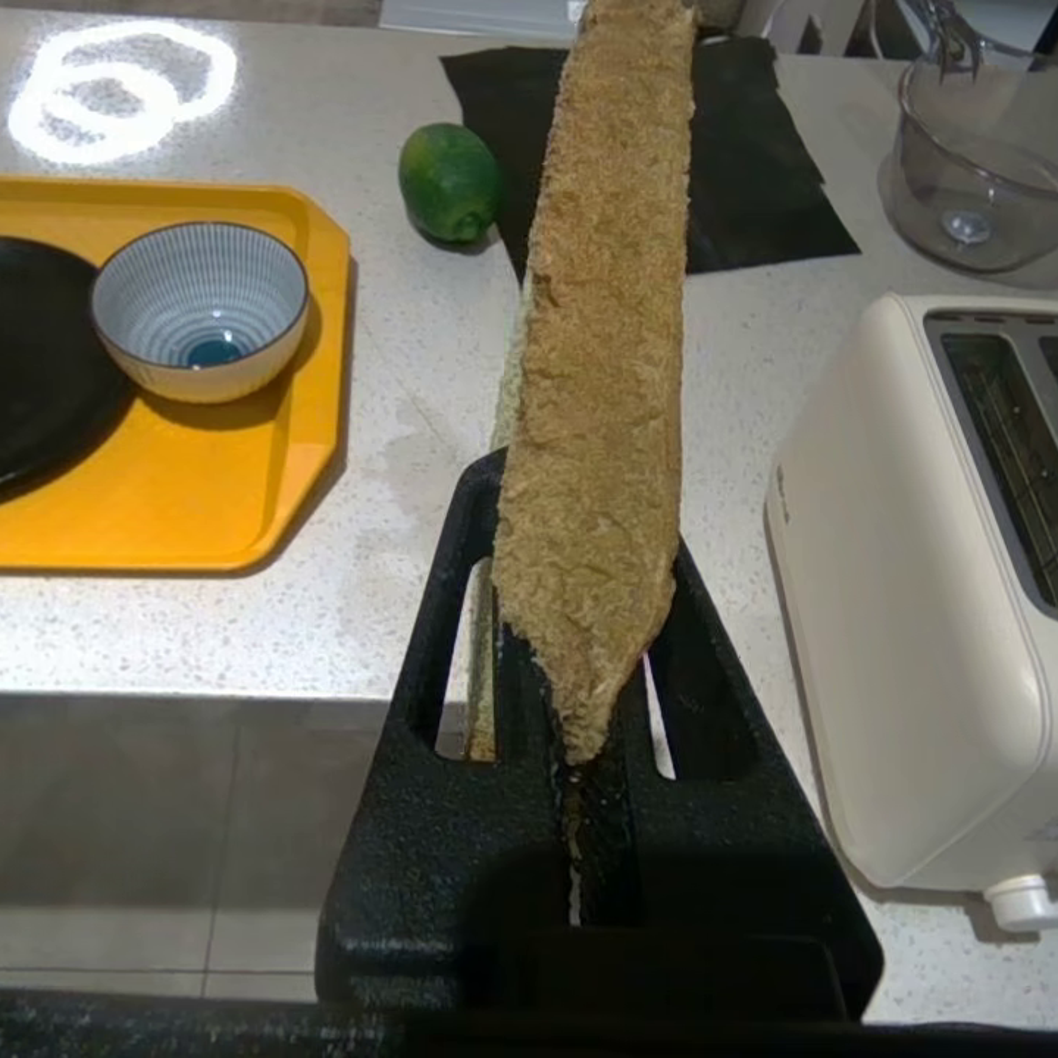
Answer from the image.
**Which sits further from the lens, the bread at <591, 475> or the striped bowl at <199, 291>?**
The striped bowl.

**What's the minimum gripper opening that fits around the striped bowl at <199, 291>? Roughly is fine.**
Approximately 11 centimeters.

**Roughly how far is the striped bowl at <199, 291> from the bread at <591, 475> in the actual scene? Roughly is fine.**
Approximately 51 centimeters.

